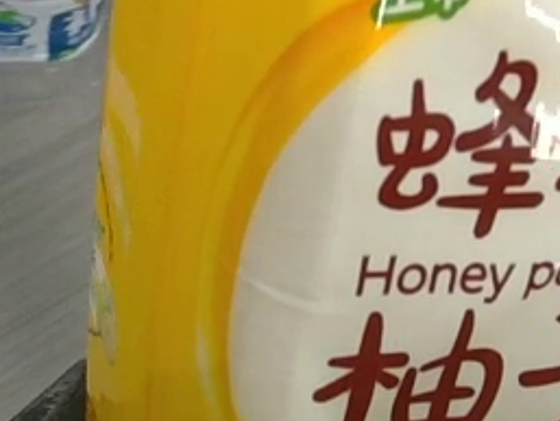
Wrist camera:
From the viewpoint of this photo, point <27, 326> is 42.2 centimeters away.
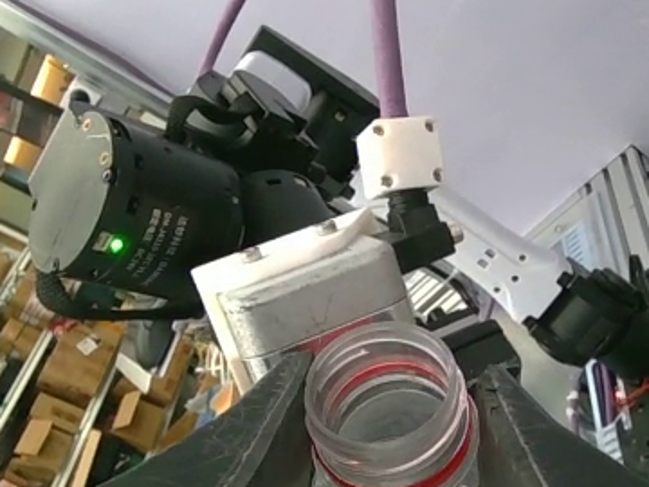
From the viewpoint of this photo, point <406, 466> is 13.3 centimeters away.
